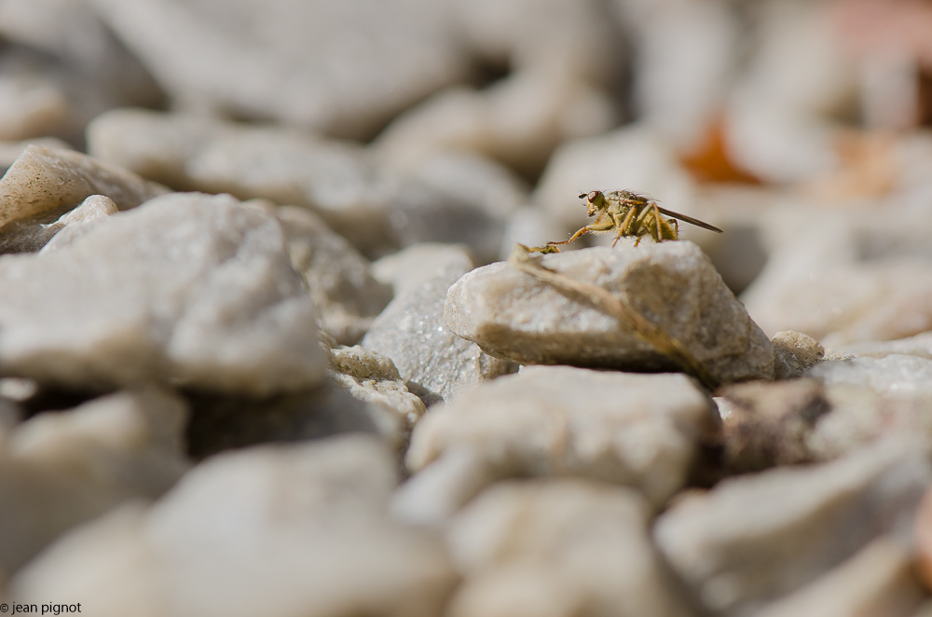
Q: Could you tell me how long the insect on stone is in the real world? Reply in plain English.
A: It comes to about 0.5 in.
Q: How far is the insect on stone from me, looking through this camera? Reply in plain English.
A: Maybe 2.8 in.
